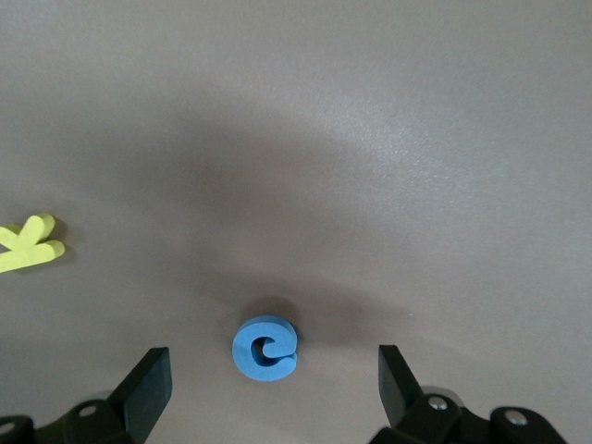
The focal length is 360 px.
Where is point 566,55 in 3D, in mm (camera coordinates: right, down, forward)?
(114, -72, 151)

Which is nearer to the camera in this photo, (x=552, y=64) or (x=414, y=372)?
(x=552, y=64)

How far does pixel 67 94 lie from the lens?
15.8 centimetres

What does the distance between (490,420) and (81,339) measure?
0.183 meters

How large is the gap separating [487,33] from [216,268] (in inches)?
6.23

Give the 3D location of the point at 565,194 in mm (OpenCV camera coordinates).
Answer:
(122, -13, 162)

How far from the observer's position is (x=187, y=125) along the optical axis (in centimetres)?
15.9

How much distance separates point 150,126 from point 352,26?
0.098 m

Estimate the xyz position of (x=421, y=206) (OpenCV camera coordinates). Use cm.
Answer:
(5.7, -0.8, 16.4)

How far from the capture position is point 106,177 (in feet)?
0.539

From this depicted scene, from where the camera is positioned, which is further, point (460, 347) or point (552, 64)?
point (460, 347)

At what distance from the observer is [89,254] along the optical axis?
0.172 m

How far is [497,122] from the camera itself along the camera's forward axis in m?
0.156

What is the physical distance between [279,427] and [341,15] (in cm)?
20.1

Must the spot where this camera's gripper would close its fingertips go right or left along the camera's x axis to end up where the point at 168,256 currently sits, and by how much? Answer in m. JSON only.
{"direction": "left", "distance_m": 0.051}

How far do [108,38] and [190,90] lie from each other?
4.1cm

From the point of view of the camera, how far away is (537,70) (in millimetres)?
152

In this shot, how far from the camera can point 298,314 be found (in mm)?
175

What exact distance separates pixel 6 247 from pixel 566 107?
0.872ft

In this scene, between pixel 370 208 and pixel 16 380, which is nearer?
pixel 370 208

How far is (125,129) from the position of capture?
0.525 feet

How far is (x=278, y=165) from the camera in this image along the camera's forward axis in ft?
0.530

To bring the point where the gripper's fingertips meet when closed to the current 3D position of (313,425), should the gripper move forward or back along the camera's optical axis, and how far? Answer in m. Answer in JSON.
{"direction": "forward", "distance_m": 0.023}

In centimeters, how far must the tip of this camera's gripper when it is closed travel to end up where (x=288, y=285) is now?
3.2

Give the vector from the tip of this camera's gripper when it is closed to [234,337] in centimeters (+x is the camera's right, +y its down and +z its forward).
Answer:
(-2.1, -0.3, 1.4)
